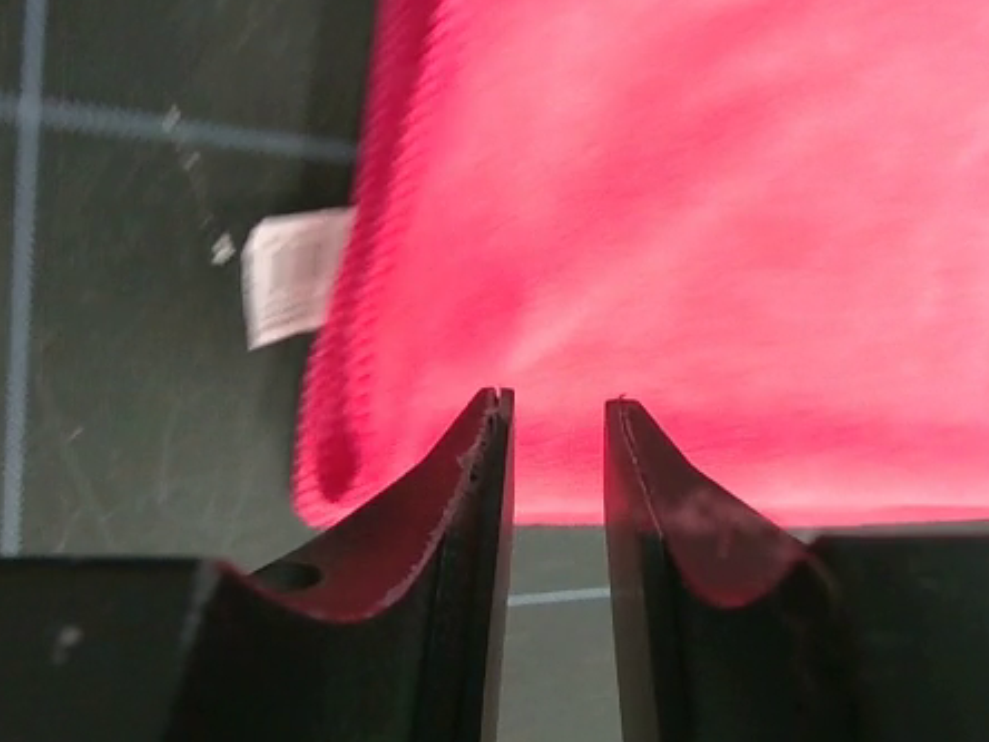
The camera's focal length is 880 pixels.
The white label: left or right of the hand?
The answer is left.
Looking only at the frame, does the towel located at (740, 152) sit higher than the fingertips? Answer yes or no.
Yes.
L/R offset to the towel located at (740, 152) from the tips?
Roughly 1.7 inches to the right for the towel.
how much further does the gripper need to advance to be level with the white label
I'd say 1.4 inches.
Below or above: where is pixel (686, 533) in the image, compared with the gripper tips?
Pixel (686, 533) appears below the gripper tips in the image.
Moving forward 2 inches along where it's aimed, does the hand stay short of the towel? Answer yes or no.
yes
